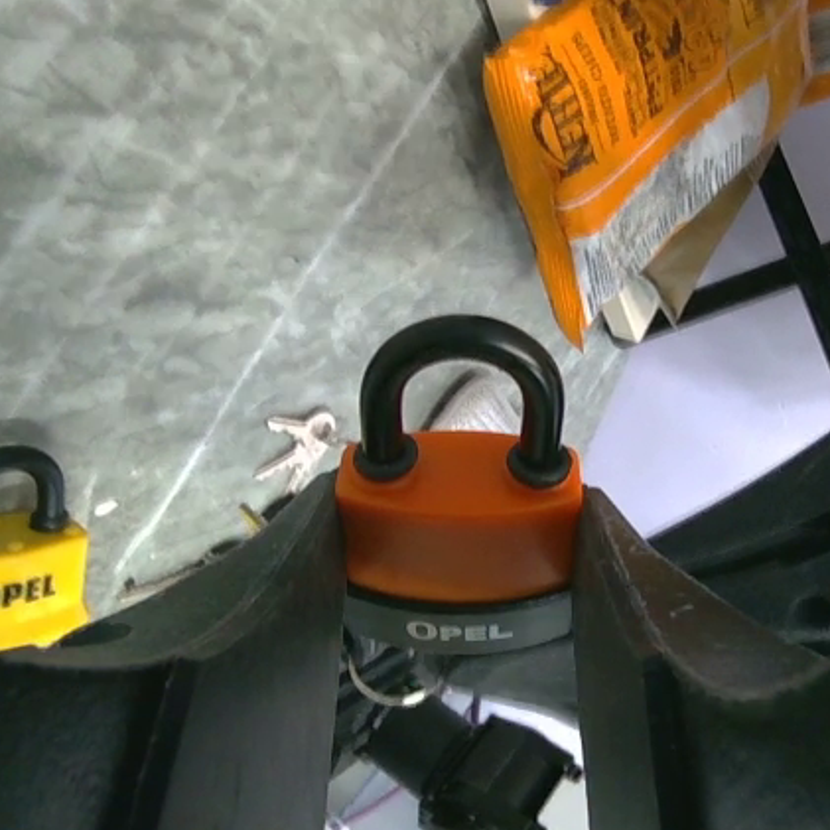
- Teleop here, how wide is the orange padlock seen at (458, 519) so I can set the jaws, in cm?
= 4
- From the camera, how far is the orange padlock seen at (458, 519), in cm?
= 12
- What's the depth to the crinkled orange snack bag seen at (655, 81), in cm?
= 34
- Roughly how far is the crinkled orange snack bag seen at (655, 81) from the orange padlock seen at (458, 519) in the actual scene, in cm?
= 28
